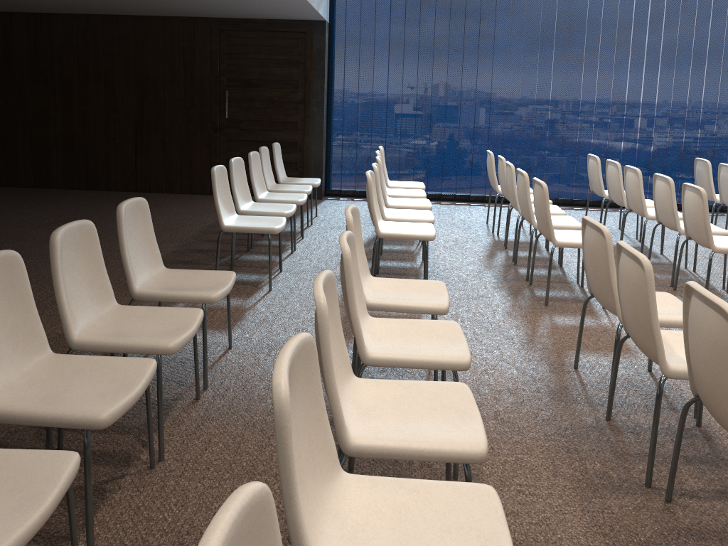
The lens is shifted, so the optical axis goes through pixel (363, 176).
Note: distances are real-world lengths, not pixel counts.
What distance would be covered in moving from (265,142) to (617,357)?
6.53 m

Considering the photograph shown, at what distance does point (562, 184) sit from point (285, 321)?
580 centimetres

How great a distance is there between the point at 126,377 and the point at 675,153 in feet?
27.2

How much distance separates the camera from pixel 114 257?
5.44m

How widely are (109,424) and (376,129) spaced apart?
7.07m

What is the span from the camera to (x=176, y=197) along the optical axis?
857 cm

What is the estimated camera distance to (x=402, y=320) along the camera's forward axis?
282cm

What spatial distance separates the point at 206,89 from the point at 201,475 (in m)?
6.82

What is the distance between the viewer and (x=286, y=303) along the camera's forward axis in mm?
4408

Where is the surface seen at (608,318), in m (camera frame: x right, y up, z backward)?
(1.70, -0.98, -4.32)

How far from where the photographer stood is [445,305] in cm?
305

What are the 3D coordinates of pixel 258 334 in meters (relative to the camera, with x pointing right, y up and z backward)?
(-0.65, -0.97, -3.82)

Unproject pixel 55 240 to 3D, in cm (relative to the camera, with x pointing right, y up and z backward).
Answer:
(-123, -25, -248)

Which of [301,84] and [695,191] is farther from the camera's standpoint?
[301,84]

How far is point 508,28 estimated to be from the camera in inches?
336

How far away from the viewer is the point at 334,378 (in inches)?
71.2

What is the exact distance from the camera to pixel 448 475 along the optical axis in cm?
231

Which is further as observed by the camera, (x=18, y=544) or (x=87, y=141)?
(x=87, y=141)

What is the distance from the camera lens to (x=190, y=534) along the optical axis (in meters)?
2.09

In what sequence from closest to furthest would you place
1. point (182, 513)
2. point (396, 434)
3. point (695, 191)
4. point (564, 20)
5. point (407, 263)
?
point (396, 434) < point (182, 513) < point (695, 191) < point (407, 263) < point (564, 20)

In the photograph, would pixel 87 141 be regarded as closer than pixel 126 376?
No

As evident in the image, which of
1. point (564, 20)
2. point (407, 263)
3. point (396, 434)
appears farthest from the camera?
point (564, 20)

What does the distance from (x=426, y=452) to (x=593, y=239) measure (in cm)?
167
